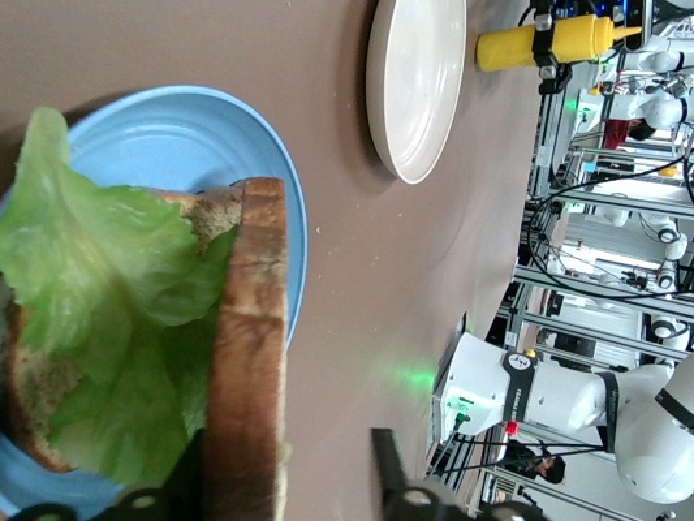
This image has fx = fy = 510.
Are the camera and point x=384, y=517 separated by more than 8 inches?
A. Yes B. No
B
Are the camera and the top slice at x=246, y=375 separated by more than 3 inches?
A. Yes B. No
A
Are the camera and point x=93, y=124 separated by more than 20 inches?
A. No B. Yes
A
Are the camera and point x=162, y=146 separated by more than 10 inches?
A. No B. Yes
A
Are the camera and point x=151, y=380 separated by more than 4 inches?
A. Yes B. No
A
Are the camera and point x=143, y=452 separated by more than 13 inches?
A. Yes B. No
B
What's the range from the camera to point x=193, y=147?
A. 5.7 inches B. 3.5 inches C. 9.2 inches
C
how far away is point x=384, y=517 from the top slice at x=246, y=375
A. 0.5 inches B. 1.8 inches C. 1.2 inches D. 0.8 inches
B
